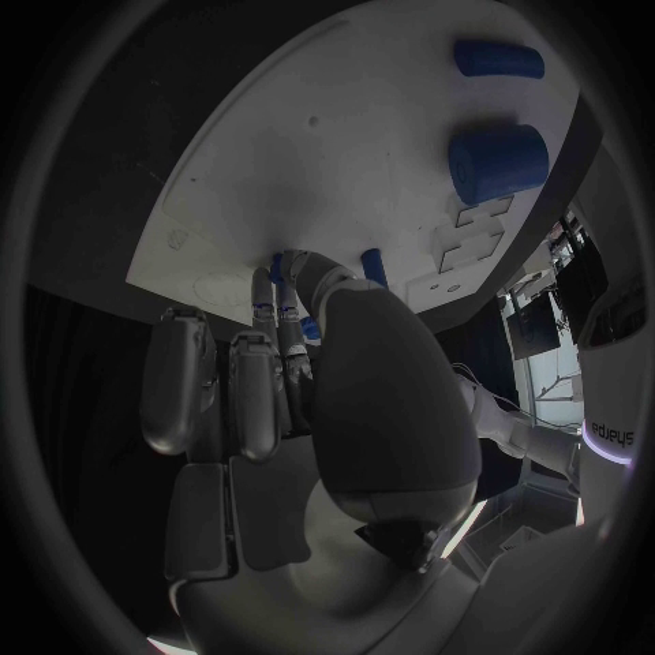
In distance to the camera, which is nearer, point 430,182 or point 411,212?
point 430,182

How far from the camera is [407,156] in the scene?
0.080 m

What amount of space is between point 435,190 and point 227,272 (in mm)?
175

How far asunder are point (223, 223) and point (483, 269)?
331 millimetres

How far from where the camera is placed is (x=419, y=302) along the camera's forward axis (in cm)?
28.6

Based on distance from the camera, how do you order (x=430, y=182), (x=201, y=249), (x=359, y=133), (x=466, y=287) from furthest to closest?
(x=466, y=287), (x=201, y=249), (x=430, y=182), (x=359, y=133)

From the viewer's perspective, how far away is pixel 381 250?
13.9cm

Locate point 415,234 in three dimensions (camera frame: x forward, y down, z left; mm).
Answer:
(143, -66, -82)

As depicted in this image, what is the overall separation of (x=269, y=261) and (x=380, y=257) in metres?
0.085

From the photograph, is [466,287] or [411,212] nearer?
[411,212]

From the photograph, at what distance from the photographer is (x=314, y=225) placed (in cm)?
10.6

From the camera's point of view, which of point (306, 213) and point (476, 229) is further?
point (476, 229)

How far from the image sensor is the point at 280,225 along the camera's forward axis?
102 millimetres

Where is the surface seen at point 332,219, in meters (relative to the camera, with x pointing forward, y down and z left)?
(0.104, -0.053, -0.006)

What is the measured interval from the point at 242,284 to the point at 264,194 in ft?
0.339

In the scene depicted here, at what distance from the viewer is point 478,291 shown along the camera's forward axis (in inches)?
12.36

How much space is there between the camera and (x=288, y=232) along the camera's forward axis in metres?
0.108

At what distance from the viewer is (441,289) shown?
0.246m

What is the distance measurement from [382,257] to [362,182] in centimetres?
7.1

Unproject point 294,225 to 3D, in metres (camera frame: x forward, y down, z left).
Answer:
(0.104, -0.049, 0.017)

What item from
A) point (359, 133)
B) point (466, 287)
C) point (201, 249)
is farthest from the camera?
point (466, 287)

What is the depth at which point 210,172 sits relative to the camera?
6.3 centimetres

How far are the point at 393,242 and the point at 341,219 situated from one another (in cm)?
5.2
